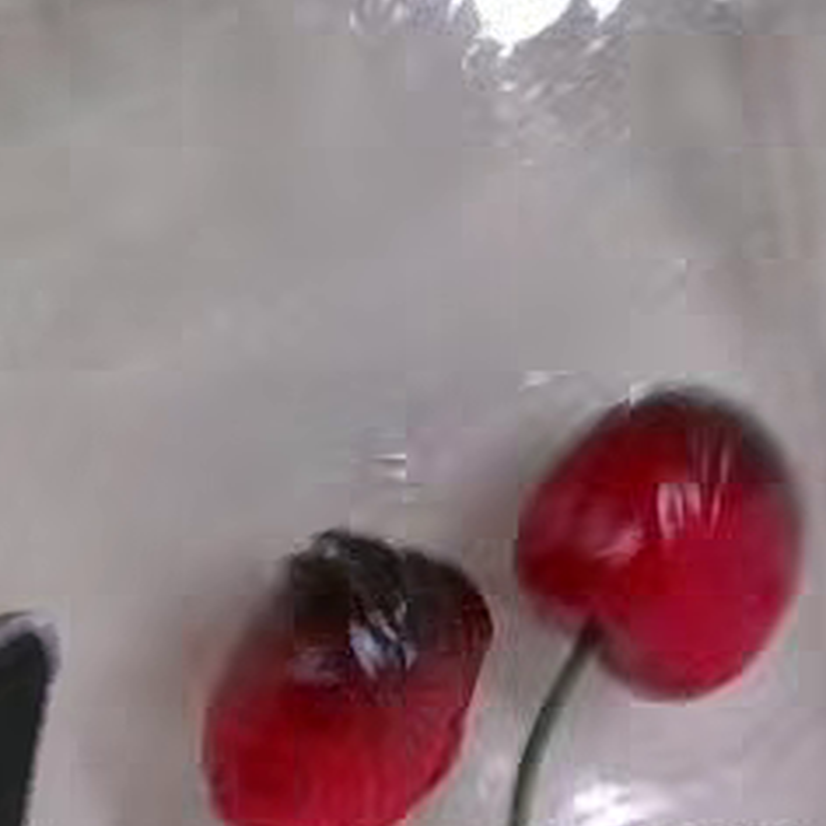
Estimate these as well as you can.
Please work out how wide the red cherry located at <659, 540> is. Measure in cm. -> 3.0
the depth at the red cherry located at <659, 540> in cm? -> 13.7
